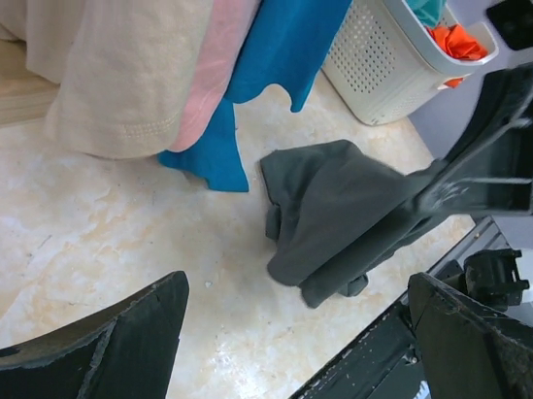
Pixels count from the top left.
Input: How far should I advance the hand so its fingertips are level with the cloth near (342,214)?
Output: Approx. 0.115 meters
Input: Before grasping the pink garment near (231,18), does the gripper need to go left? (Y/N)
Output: Y
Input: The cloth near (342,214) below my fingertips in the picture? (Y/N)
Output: N
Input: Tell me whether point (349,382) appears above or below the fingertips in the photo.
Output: Below
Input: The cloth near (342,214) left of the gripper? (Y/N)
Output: N
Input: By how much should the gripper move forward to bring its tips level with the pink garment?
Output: Approx. 0.173 meters
